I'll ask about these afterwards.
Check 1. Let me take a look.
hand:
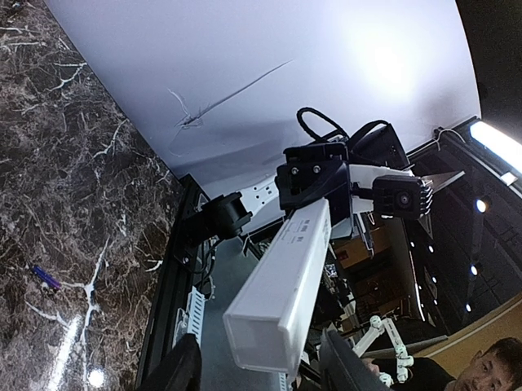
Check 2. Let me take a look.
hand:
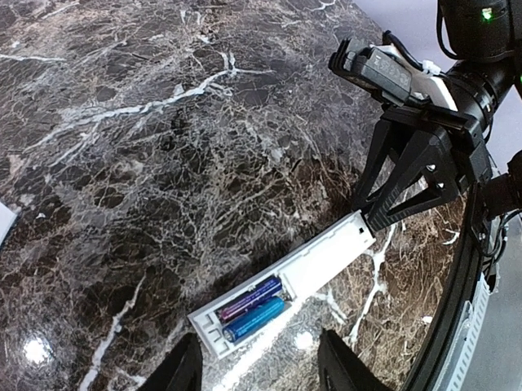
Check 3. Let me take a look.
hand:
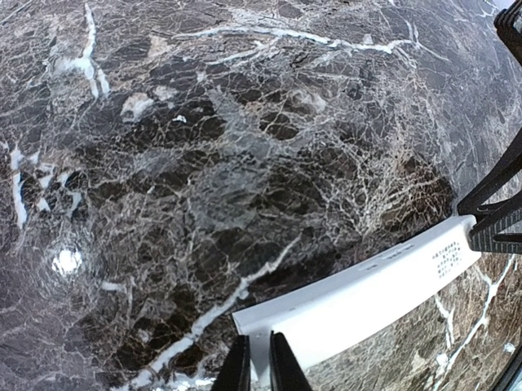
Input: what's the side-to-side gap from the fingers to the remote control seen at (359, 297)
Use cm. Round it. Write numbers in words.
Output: Four centimetres right
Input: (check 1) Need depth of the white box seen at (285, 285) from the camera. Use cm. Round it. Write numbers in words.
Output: Ten centimetres
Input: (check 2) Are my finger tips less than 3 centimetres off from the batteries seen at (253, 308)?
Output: No
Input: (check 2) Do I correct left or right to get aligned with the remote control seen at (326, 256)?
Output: Right
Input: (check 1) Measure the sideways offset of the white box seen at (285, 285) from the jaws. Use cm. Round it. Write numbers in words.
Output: One centimetre right
